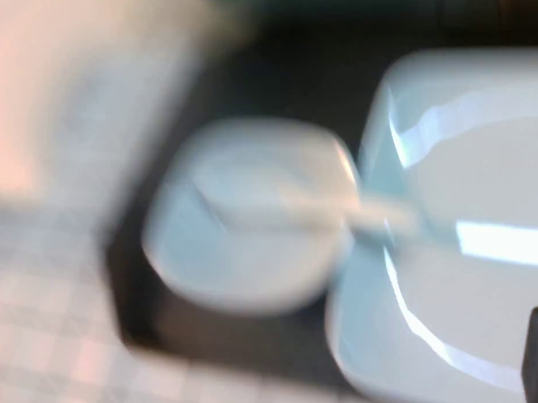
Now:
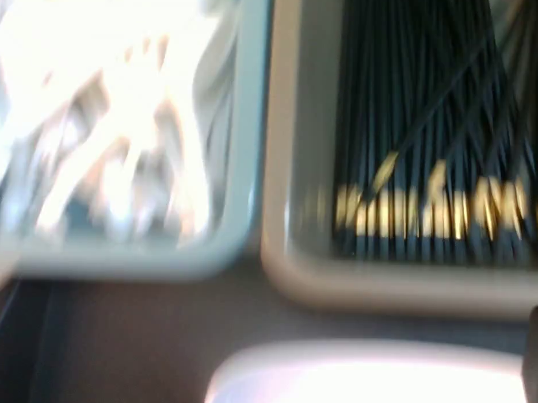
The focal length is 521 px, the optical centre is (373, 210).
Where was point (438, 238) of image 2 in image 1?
out of view
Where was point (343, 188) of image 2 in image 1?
out of view
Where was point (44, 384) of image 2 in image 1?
[218, 93]
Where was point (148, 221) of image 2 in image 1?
out of view
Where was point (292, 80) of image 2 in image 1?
out of view
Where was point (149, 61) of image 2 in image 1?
out of view
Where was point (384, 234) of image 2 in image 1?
out of view
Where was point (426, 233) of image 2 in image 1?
out of view
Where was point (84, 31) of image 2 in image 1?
out of view
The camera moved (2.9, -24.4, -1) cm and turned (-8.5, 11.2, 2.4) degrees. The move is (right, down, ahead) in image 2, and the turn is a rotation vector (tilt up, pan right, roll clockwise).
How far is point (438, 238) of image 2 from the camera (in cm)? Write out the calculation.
In image 1: out of view, so can't triangulate
Estimated depth ≈ 34.0 cm
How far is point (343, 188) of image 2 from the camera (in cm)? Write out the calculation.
In image 1: out of view, so can't triangulate
Estimated depth ≈ 34.2 cm
